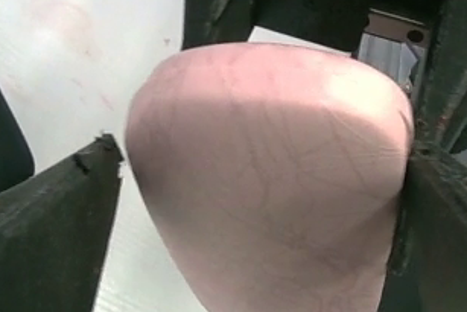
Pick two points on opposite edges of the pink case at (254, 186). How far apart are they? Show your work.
Real size ≈ 6.0 cm
Edges: (131, 162), (396, 214)
Apparent size = √((396 - 131)² + (214 - 162)²) = 270 px
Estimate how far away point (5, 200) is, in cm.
10.3
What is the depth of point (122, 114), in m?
0.429
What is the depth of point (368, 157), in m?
0.118
